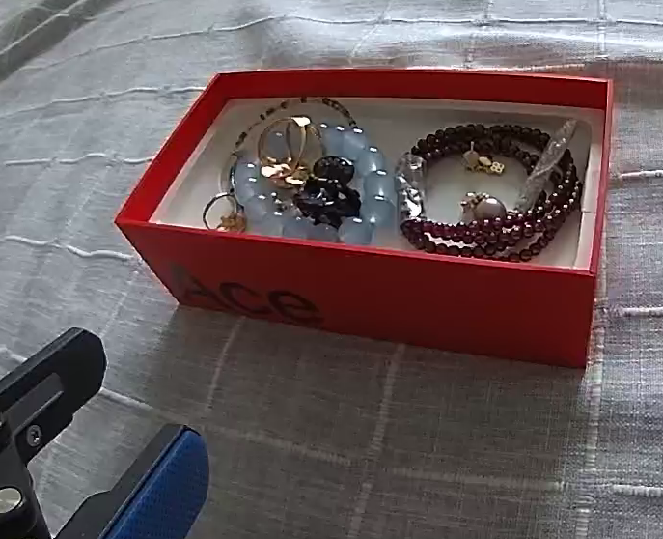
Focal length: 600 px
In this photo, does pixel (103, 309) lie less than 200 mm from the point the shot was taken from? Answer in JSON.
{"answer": false}
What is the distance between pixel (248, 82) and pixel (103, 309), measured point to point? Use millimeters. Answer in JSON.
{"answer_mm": 128}
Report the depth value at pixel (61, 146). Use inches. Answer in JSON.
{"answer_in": 15.7}
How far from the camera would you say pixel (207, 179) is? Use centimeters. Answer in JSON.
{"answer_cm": 25.0}
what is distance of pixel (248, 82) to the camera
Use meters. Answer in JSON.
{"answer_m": 0.264}
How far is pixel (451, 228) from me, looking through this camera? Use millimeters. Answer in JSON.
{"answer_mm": 190}
